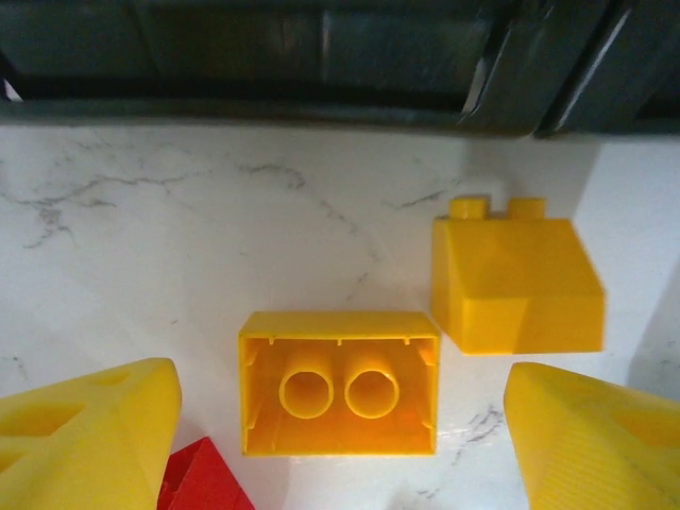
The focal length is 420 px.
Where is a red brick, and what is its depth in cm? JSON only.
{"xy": [201, 480], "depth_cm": 11.1}
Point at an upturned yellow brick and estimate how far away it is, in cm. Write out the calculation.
Pixel: (340, 383)
Edge pixels: (239, 384), (439, 384)
Size in pixels = 439 - 239 = 200 px
Real size ≈ 4.8 cm
Distance = focal length × real size / size in pixels = 420 × 4.8 / 200 = 10.1 cm
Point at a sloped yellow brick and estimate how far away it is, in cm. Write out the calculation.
Pixel: (515, 285)
Edge pixels: (431, 276), (598, 276)
Size in pixels = 598 - 431 = 167 px
Real size ≈ 3.9 cm
Distance = focal length × real size / size in pixels = 420 × 3.9 / 167 = 9.8 cm
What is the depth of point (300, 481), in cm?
12.7
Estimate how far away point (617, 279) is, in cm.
12.1
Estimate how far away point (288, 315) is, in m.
0.116
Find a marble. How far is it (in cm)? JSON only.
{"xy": [159, 244], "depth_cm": 11.7}
